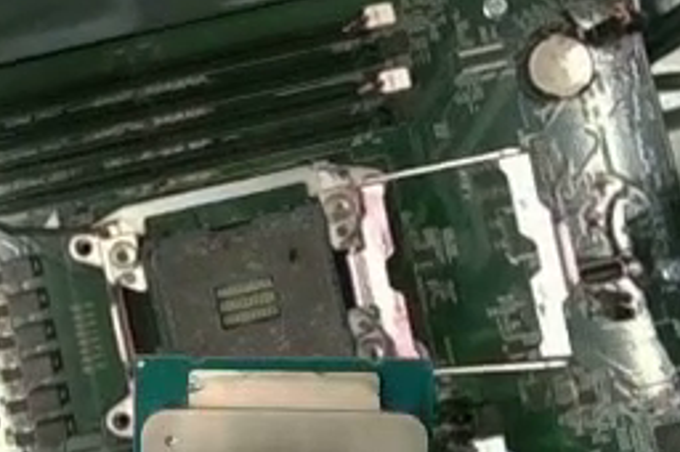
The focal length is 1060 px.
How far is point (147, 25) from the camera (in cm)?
33.6
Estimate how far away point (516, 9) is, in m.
0.341
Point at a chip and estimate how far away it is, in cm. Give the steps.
Pixel: (248, 288)
Edge pixels: (156, 309), (339, 277)
Apparent span = √((339 - 156)² + (309 - 277)²) = 186 px
Real span ≈ 5.8 cm
Distance = focal length · real span / apparent span = 1060 · 5.8 / 186 = 33.1 cm
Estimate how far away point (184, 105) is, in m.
0.339
